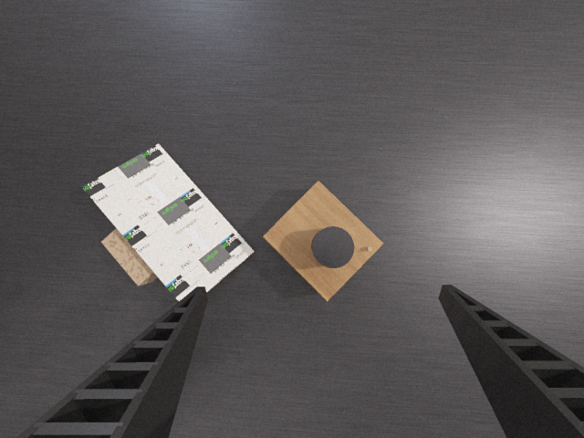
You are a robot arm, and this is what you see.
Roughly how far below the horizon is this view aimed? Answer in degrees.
86

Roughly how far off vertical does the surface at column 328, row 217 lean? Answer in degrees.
90

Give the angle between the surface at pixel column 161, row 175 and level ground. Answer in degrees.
21

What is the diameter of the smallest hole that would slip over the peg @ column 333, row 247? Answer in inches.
1.5

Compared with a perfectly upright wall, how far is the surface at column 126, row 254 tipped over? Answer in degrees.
90

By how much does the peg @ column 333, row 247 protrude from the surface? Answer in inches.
1.3

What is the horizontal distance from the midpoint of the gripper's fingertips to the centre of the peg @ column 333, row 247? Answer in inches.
1.0

